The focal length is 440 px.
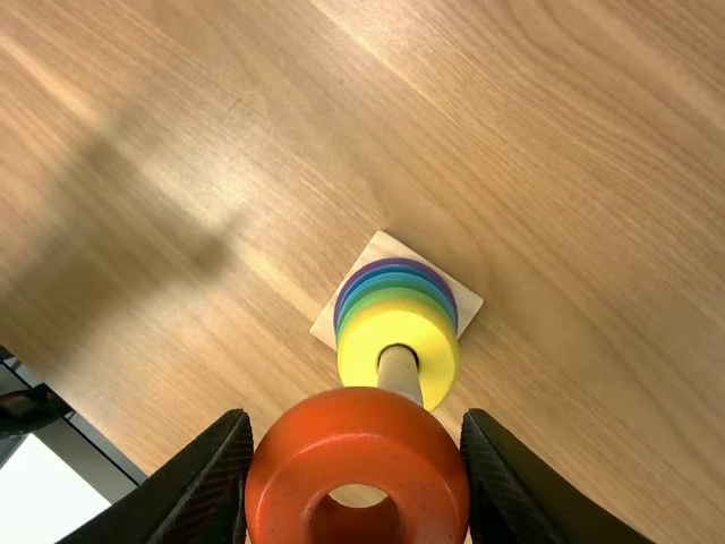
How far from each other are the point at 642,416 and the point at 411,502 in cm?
29.8

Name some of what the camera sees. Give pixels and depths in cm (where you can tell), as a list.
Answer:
- orange ring (357, 425)
- yellow ring (368, 338)
- peg (399, 375): 14.8 cm

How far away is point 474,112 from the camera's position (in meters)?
0.296

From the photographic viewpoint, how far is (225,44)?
30.5cm

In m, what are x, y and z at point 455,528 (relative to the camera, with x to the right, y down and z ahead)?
(0.018, 0.046, 0.079)

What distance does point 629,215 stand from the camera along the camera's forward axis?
29.3cm

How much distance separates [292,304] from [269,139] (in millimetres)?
117

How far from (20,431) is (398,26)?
41.0 centimetres

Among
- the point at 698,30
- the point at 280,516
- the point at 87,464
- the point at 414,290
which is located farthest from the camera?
the point at 87,464

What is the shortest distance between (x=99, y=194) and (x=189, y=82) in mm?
105

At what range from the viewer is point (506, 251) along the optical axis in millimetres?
301

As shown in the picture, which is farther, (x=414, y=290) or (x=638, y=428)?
(x=638, y=428)

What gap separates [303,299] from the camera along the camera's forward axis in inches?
12.34

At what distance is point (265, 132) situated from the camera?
307 millimetres

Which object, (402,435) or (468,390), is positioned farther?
(468,390)

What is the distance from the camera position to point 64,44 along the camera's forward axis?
31.3cm

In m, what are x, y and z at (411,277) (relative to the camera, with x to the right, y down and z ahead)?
(0.030, 0.002, 0.233)

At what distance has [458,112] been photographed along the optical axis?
0.297 m
